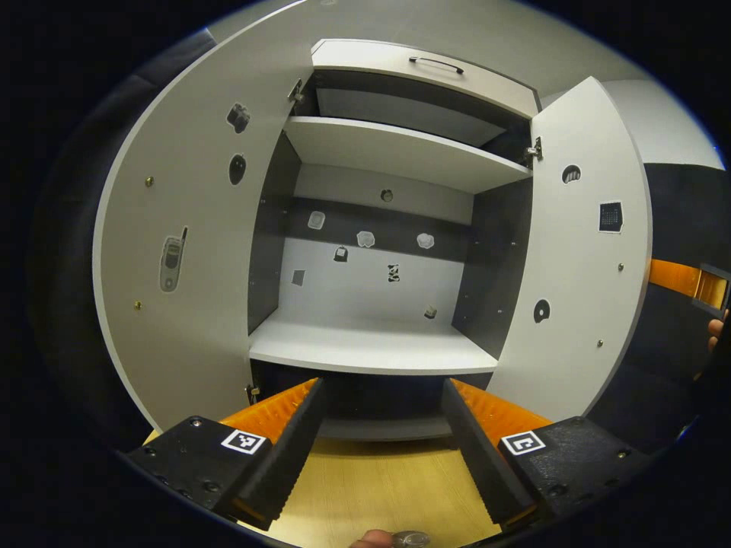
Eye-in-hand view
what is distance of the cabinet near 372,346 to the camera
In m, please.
0.441 m.

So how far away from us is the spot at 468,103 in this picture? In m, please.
0.366 m.

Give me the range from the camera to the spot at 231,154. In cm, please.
20.2 cm.

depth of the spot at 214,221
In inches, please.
8.3 in.

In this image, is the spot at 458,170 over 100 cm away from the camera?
No.

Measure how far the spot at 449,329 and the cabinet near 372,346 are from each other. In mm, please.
260 mm.

